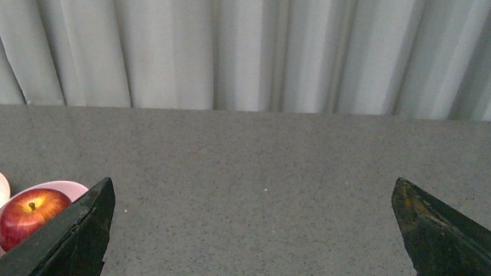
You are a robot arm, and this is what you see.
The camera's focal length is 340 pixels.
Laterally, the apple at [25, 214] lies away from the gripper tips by 22.1 cm left.
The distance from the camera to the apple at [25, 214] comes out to 36.8 cm.
